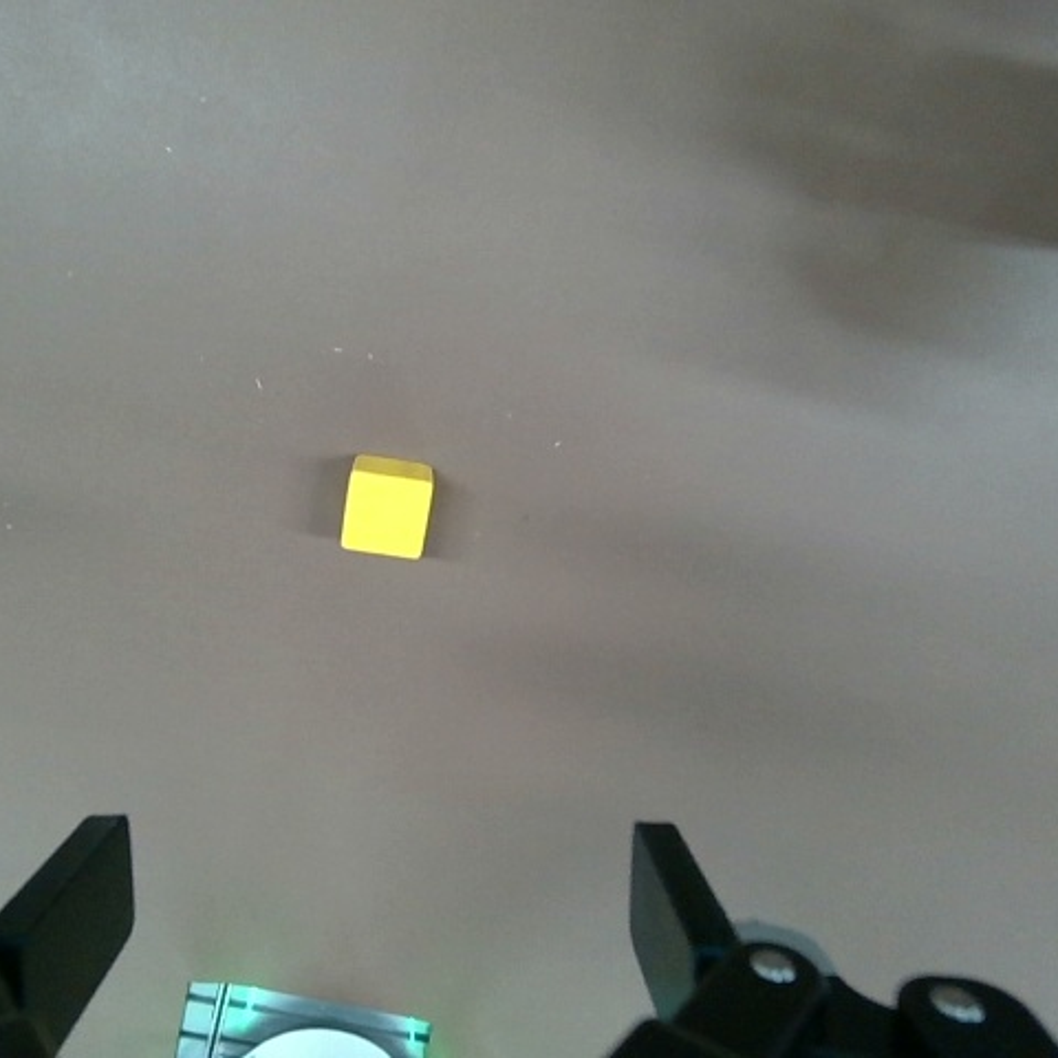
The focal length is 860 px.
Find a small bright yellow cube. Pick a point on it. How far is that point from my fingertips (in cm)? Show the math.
Where the fingertips would meet: pixel (390, 843), depth ≈ 16.4 cm
Small bright yellow cube: pixel (389, 490), depth ≈ 50.8 cm
Ahead = object depth − fingertip depth = 50.8 − 16.4 = 34.4 cm
Right of the fingertips ≈ -2.3 cm
Down from the fingertips ≈ -8.5 cm
Total distance = √(ahead² + right² + down²) = √(34.4² + (-2.3)² + (-8.5)²) = 35.5 cm
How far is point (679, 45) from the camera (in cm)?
48.3
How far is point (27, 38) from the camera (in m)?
0.475
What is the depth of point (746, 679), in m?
0.605
